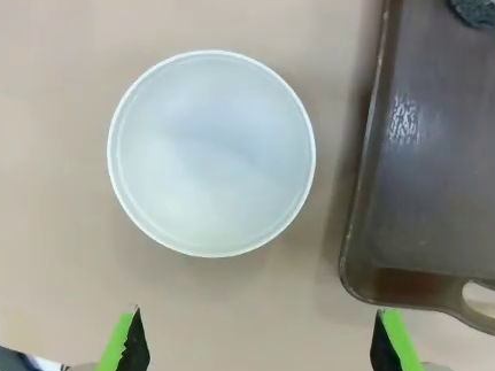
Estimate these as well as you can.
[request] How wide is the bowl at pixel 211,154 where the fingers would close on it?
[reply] 4.5 inches
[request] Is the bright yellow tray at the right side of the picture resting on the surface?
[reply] The tray at the right is dark brown rather than bright yellow, and it appears to be resting on the surface.
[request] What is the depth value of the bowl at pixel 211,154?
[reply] 10.4 inches
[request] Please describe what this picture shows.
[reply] The picture shows a round white bowl or plate on a pale beige surface beside a dark brown tray, with two green and black gripper fingers visible along the bottom edge.
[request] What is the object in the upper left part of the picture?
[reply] A round white bowl or plate.
